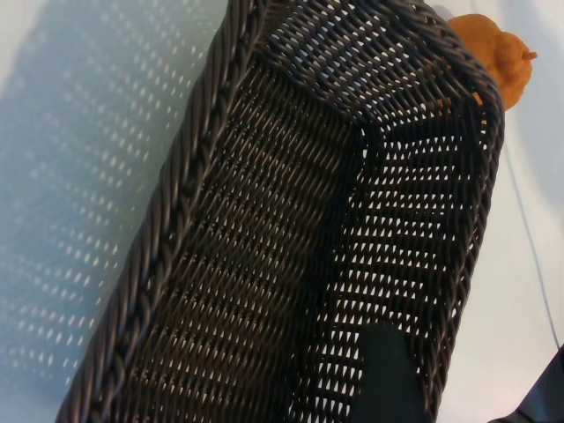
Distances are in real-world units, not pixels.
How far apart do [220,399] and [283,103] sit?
0.198 m

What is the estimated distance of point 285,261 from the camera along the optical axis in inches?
12.58

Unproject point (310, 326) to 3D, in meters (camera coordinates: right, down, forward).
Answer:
(0.017, 0.091, 0.328)

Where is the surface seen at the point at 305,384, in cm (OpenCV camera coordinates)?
(1.2, 12.7, 31.5)

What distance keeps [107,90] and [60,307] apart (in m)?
0.125

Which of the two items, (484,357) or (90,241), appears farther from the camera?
(484,357)

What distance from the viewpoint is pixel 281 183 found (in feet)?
1.033

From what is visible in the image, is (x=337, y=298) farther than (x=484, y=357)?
No

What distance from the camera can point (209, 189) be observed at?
0.280 meters

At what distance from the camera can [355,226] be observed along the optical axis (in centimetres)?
33.6

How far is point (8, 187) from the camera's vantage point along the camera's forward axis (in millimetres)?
239

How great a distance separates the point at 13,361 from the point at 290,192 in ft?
0.618

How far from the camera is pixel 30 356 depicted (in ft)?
0.808

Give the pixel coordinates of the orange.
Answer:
(498, 53)

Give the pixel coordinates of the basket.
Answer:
(189, 195)

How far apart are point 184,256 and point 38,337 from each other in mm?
87

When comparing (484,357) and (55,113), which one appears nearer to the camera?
(55,113)

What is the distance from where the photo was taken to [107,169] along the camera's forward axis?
265 mm

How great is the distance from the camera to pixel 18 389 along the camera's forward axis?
24.2 cm
